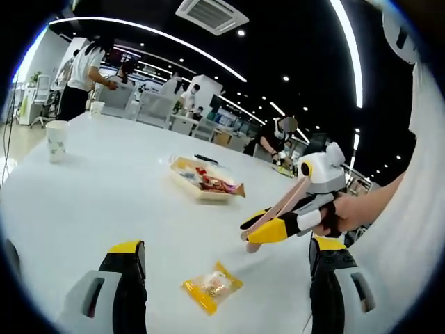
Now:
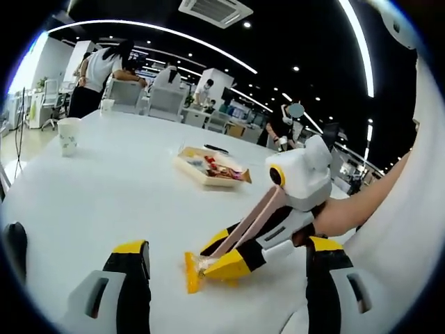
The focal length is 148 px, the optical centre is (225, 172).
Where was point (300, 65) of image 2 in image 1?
[291, 75]
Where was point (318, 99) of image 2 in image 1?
[305, 108]
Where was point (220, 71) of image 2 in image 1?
[210, 78]
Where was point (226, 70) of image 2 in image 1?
[215, 77]
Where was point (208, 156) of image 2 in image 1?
[200, 168]
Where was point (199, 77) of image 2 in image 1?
[188, 83]
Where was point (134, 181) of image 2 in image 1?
[125, 195]
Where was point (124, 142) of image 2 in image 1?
[113, 150]
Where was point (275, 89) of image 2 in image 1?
[263, 98]
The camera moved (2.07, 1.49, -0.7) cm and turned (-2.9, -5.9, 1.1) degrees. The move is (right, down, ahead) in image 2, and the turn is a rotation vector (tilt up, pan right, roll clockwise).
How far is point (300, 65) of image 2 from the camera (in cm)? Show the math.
Same point in image 1: (291, 75)
Lens distortion: too large to triangulate
Depth by eye ≈ 260.6 cm
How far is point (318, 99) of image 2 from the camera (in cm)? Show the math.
Same point in image 1: (305, 108)
Lens distortion: too large to triangulate
Depth by eye ≈ 369.9 cm
